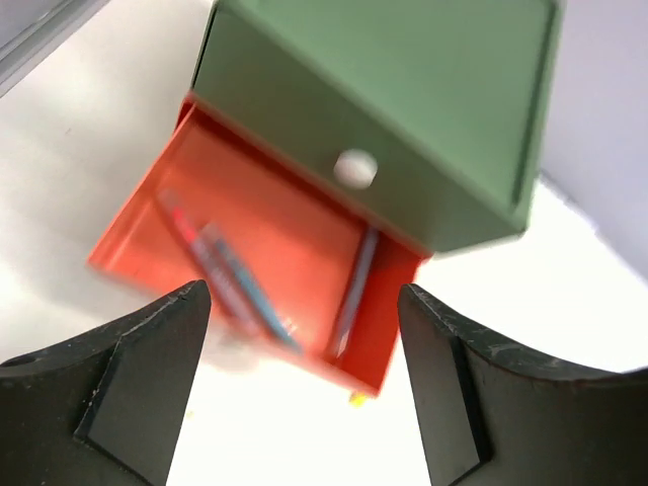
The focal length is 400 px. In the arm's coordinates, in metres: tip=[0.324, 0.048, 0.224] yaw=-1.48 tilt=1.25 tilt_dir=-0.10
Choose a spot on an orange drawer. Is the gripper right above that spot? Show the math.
Orange drawer: at (296, 237)
Spot straight below the gripper: (189, 336)
Gap right in the picture ≈ 0.058 m
Gap up in the picture ≈ 0.071 m
Picture right, in the arm's axes = (cos(yaw), sin(yaw)) = (cos(-1.48), sin(-1.48)) = (0.091, -0.996)
Picture up, in the arm's axes = (-sin(yaw), cos(yaw)) = (0.996, 0.091)
Move = gap right · picture right + gap up · picture up = 0.058 · (0.091, -0.996) + 0.071 · (0.996, 0.091) = (0.076, -0.051) m
Goal = tip + move = (0.324, 0.048) + (0.076, -0.051) = (0.400, -0.003) m
Length of the move = √(0.076² + (-0.051)²) = 0.092 m
Lined up (within 0.02 m)? 0.092 ≥ 0.02, so no
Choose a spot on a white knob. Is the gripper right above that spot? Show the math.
White knob: at (356, 167)
Spot straight below the gripper: (189, 336)
Gap right in the picture ≈ 0.040 m
Gap up in the picture ≈ 0.071 m
Picture right, in the arm's axes = (cos(yaw), sin(yaw)) = (cos(-1.48), sin(-1.48)) = (0.091, -0.996)
Picture up, in the arm's axes = (-sin(yaw), cos(yaw)) = (0.996, 0.091)
Move = gap right · picture right + gap up · picture up = 0.040 · (0.091, -0.996) + 0.071 · (0.996, 0.091) = (0.074, -0.033) m
Goal = tip + move = (0.324, 0.048) + (0.074, -0.033) = (0.398, 0.015) m
Length of the move = √(0.074² + (-0.033)²) = 0.081 m
Lined up (within 0.02 m)? 0.081 ≥ 0.02, so no
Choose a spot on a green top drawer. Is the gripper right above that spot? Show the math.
Green top drawer: at (432, 86)
Spot straight below the gripper: (189, 336)
Gap right in the picture ≈ 0.065 m
Gap up in the picture ≈ 0.108 m
Picture right, in the arm's axes = (cos(yaw), sin(yaw)) = (cos(-1.48), sin(-1.48)) = (0.091, -0.996)
Picture up, in the arm's axes = (-sin(yaw), cos(yaw)) = (0.996, 0.091)
Move = gap right · picture right + gap up · picture up = 0.065 · (0.091, -0.996) + 0.108 · (0.996, 0.091) = (0.113, -0.055) m
Goal = tip + move = (0.324, 0.048) + (0.113, -0.055) = (0.437, -0.007) m
Length of the move = √(0.113² + (-0.055)²) = 0.126 m
Lined up (within 0.02 m)? 0.126 ≥ 0.02, so no
